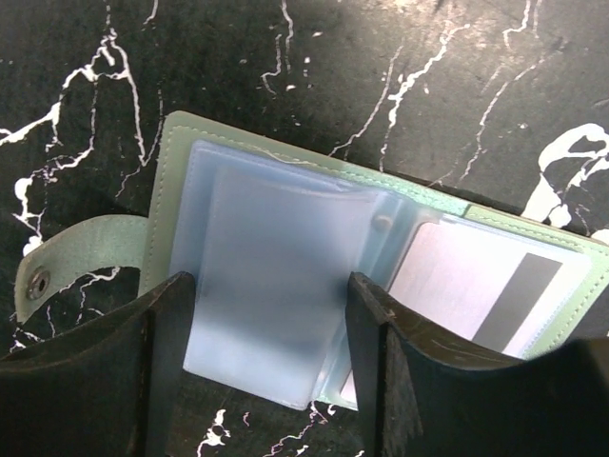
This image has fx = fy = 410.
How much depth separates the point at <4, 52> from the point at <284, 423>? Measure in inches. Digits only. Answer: 2.6
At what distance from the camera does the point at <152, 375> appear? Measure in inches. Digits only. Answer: 3.6
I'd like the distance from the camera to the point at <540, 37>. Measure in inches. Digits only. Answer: 4.7
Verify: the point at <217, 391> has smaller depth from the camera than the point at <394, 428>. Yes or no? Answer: No.
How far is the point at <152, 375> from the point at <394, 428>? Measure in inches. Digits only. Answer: 2.1
